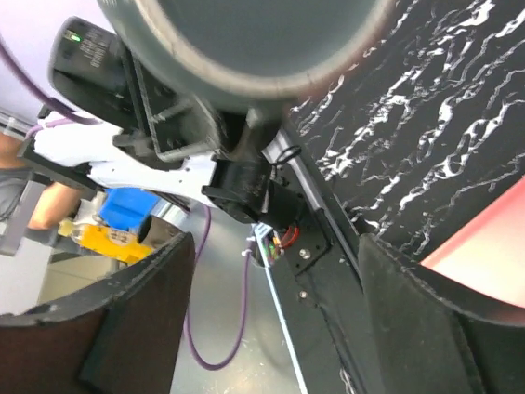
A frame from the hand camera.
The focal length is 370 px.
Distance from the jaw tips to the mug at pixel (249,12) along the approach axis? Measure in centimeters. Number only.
1.4
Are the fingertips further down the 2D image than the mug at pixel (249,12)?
yes
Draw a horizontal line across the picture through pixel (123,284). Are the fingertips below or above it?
above
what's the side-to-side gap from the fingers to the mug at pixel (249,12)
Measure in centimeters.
left: 0.6
